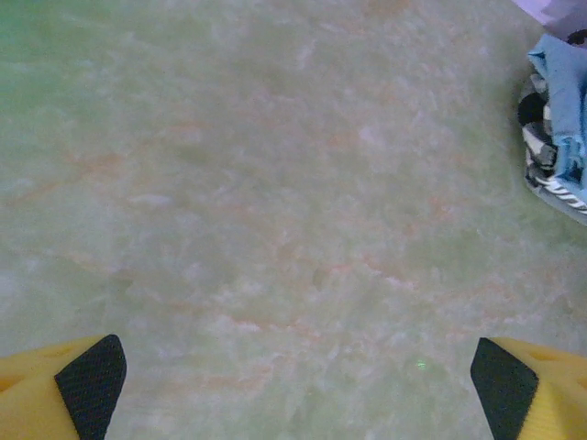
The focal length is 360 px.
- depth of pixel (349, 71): 371 millimeters.
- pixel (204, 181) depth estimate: 289 millimeters.
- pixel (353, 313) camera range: 330 millimeters.
